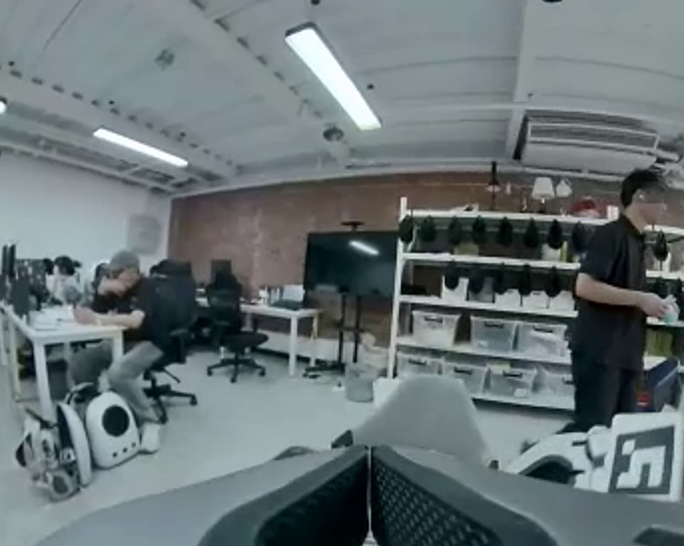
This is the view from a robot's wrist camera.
<question>depth from camera for pixel x=338, y=162
I need it in metres. Answer in JSON.</question>
<answer>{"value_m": 4.06}</answer>
<question>depth from camera for pixel x=300, y=94
I need it in metres. Answer in JSON.</question>
<answer>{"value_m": 2.82}</answer>
<question>depth from camera for pixel x=242, y=214
I need it in metres. Answer in JSON.</question>
<answer>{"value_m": 4.67}</answer>
